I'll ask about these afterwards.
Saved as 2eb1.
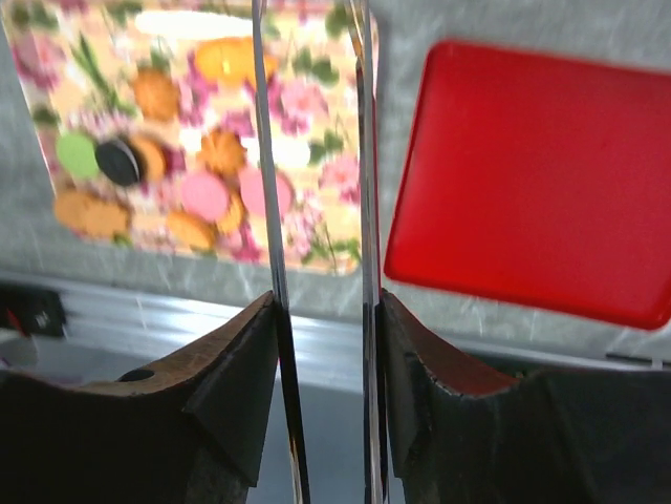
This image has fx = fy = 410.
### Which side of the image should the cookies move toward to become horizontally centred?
Right.

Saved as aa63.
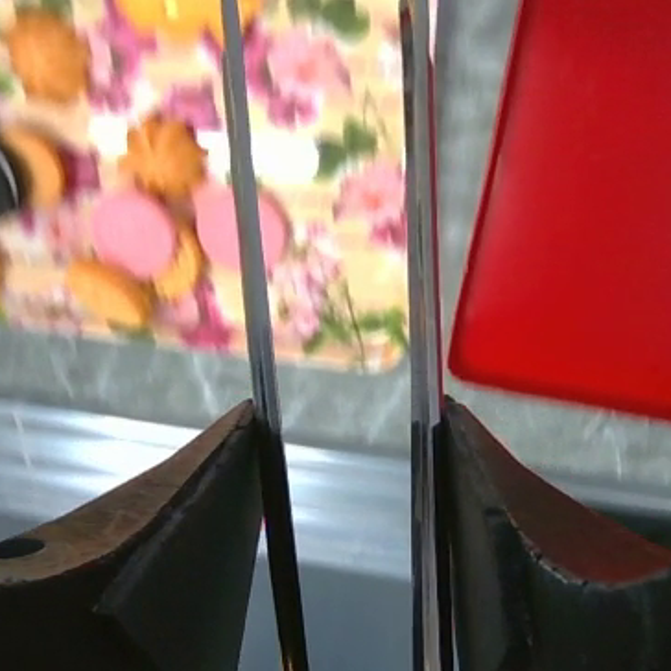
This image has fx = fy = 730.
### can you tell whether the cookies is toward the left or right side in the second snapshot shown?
Left.

